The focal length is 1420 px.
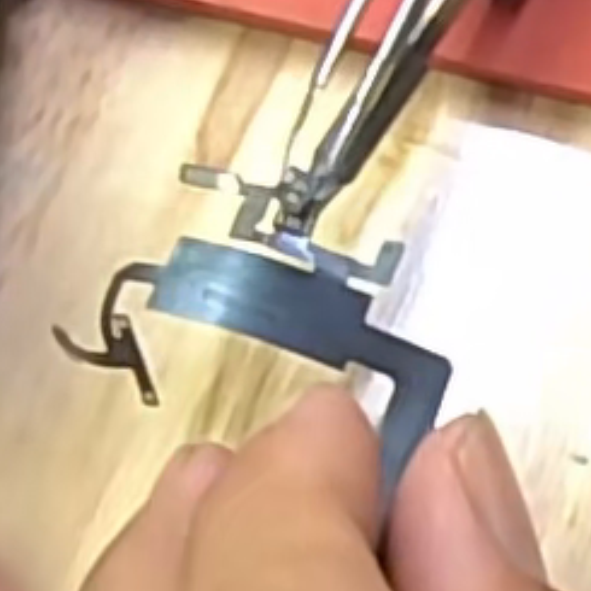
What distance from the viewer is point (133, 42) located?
0.173m

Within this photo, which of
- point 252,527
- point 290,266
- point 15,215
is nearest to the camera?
point 252,527

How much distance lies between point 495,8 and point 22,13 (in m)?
0.057

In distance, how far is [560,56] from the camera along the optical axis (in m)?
0.163

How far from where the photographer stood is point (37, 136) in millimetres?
168

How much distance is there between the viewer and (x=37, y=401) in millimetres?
157

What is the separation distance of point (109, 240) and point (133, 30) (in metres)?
0.028

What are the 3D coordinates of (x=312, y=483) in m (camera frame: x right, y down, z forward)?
(0.001, 0.015, 0.111)

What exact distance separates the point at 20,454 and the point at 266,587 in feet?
0.216

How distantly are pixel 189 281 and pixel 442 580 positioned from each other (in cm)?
4.1

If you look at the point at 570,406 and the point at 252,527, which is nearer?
the point at 252,527

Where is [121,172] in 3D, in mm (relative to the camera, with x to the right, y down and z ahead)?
(-21, -15, 166)

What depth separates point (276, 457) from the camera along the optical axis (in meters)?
0.115

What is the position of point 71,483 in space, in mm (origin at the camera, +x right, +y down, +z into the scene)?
(-25, 21, 154)

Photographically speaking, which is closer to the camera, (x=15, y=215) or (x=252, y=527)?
(x=252, y=527)

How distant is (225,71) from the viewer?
0.171m

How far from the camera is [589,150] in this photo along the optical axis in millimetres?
168

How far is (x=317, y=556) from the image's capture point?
100 mm

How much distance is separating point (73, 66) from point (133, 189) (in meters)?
0.019

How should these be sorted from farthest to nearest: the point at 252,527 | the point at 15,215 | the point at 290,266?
the point at 15,215, the point at 290,266, the point at 252,527

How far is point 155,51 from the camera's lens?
0.564 ft
